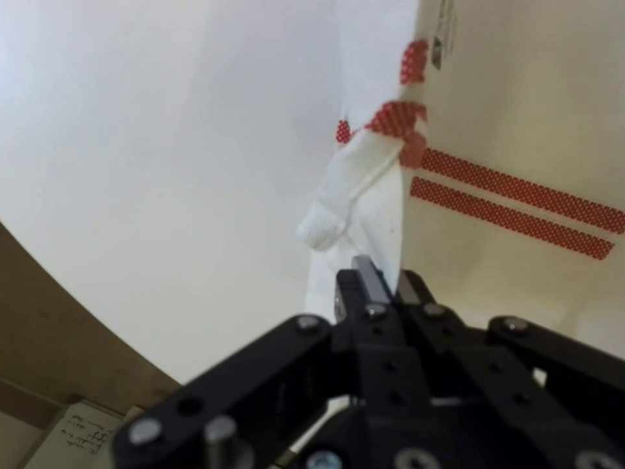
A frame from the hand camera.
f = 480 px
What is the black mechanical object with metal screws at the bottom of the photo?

A gripper

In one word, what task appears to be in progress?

Folding

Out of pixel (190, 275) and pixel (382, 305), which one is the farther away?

Pixel (190, 275)

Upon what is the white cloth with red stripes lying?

The cloth is lying on a white tabletop.

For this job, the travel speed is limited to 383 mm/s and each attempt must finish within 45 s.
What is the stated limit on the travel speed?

The travel speed is limited to 383 mm/s.

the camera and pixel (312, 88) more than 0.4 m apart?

No

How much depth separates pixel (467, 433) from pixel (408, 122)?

0.052 m

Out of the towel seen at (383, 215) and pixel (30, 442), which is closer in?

The towel seen at (383, 215)

